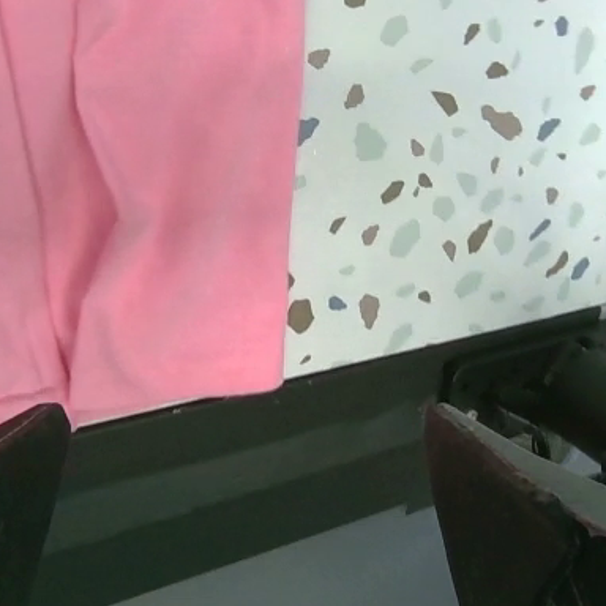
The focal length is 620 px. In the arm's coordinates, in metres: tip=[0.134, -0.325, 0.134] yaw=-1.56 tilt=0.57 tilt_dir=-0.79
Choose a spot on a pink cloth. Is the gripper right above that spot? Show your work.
Pink cloth: at (30, 134)
Spot straight below the gripper: (124, 253)
Error right in the image ≈ -0.029 m
Error up in the image ≈ 0.049 m
Image right, in the arm's axes = (cos(yaw), sin(yaw)) = (cos(-1.56), sin(-1.56)) = (0.011, -1.000)
Image up, in the arm's axes = (-sin(yaw), cos(yaw)) = (1.000, 0.011)
Move = error right * image right + error up * image up = -0.029 * (0.011, -1.000) + 0.049 * (1.000, 0.011) = (0.049, 0.030) m
New position = tip + move = (0.134, -0.325) + (0.049, 0.030) = (0.183, -0.295) m
Distance to move = sqrt(0.049^2 + 0.030^2) = 0.057 m
Lined up (within 0.02 m)? 0.057 >= 0.02, so no
